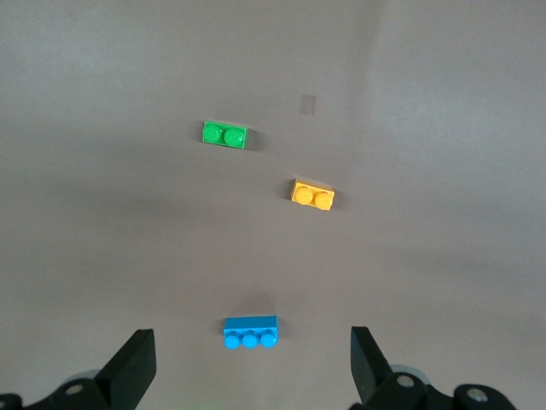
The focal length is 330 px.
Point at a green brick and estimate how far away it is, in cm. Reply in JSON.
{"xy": [220, 134], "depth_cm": 48.7}
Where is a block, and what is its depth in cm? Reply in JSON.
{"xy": [252, 330], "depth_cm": 58.1}
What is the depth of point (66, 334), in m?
0.628
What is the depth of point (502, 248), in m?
0.583
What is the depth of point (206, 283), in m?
0.601
